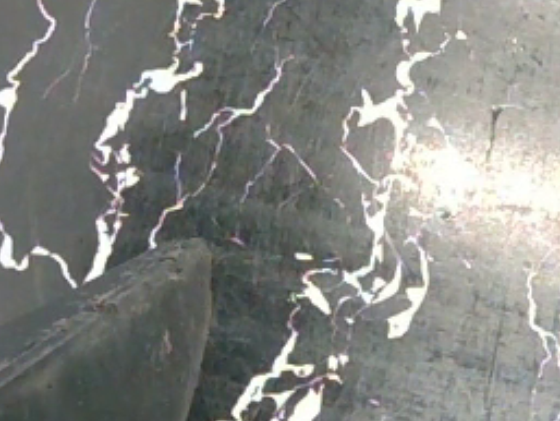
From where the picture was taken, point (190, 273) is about 5.9 in away.
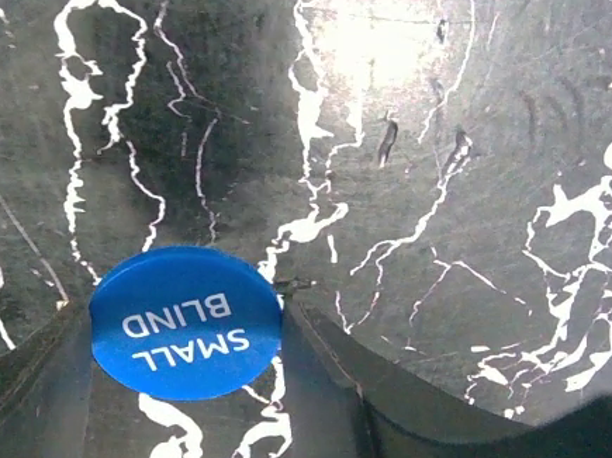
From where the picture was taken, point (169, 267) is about 5.4 in away.
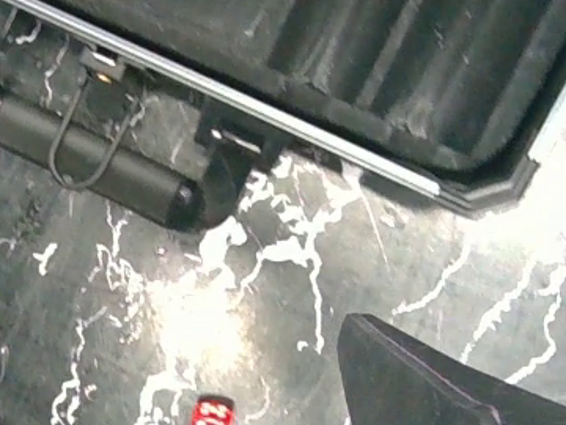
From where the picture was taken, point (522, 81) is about 10.6 in away.
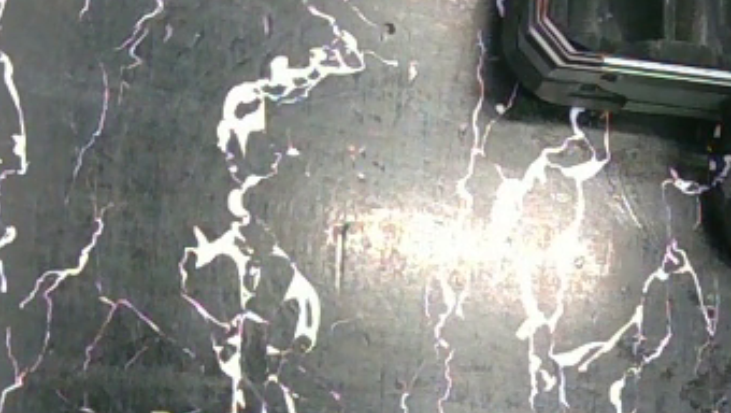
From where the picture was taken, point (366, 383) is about 13.7 in away.
